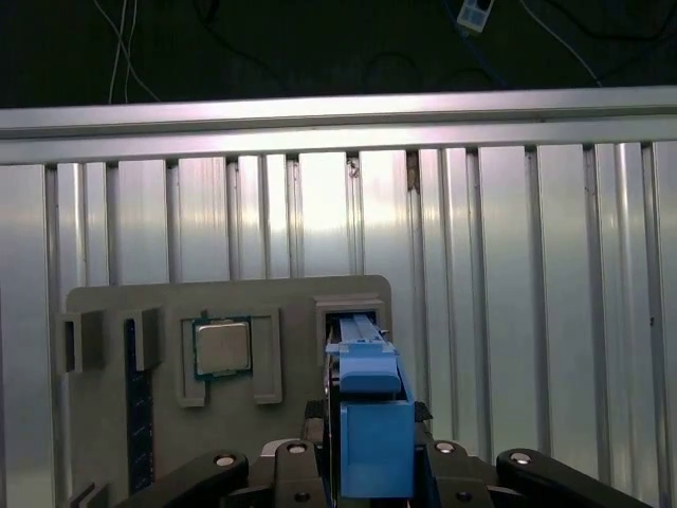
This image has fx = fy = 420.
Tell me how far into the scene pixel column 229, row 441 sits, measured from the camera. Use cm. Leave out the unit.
26

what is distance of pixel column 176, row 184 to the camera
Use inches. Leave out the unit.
11

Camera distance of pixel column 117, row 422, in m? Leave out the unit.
0.26

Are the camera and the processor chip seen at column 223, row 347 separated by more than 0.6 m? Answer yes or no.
no

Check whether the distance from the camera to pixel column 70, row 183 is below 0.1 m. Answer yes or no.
no

